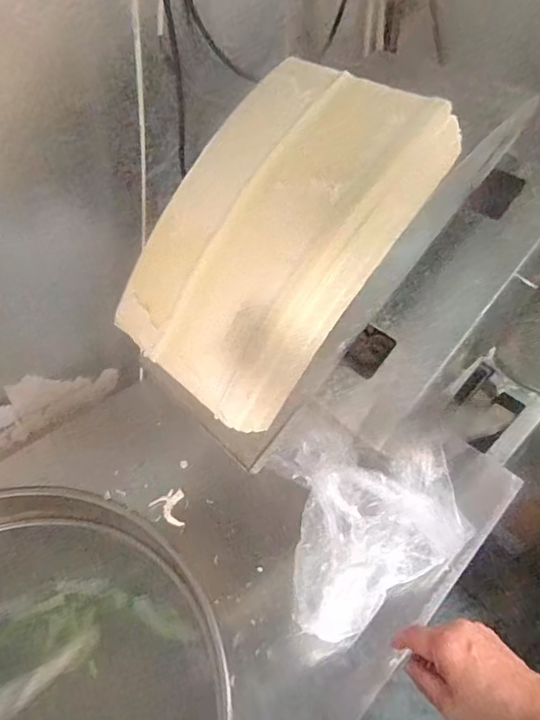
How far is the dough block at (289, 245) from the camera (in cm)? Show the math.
Edges: (442, 99), (216, 419)
Real size ≈ 35.5 cm
Size in the image = √((442 - 216)² + (419 - 99)²) = 392 px
Focal length ≈ 510 px
Depth = focal length · real size / size in the image = 510 · 35.5 / 392 = 46.2 cm
